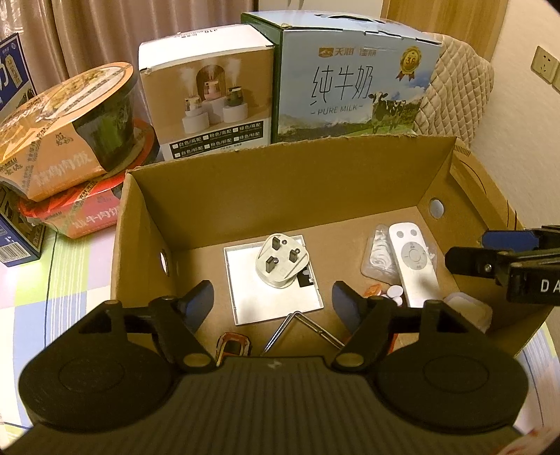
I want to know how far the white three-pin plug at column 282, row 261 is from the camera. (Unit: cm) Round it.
25 centimetres

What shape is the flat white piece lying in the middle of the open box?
Roughly square

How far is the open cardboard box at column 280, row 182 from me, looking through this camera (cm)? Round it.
23 centimetres

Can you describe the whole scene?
An open brown cardboard box sits on a surface with a pale, colourful checked or striped covering, and it holds a flat white piece with a knob-like object on it, a white remote-like object and some other small things. Behind and to the left are printed boxes and round-ended packages, with a curtain and a quilted beige item further back. Black gripper parts cover the bottom of the view, and another black piece of equipment reaches in from the right.

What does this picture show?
A black gripper reaches over an open cardboard box holding a few small items, with several packaged goods standing behind it.

